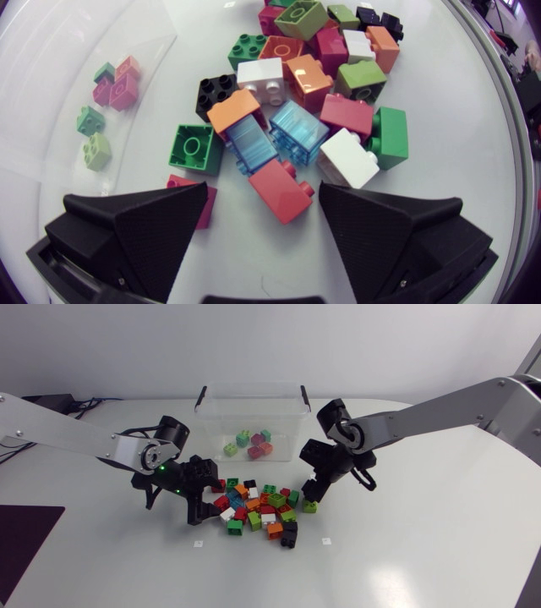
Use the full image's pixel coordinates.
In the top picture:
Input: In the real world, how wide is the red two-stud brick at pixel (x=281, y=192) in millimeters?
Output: 19
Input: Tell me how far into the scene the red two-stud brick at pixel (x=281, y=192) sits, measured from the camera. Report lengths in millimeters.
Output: 96
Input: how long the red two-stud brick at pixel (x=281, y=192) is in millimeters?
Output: 31
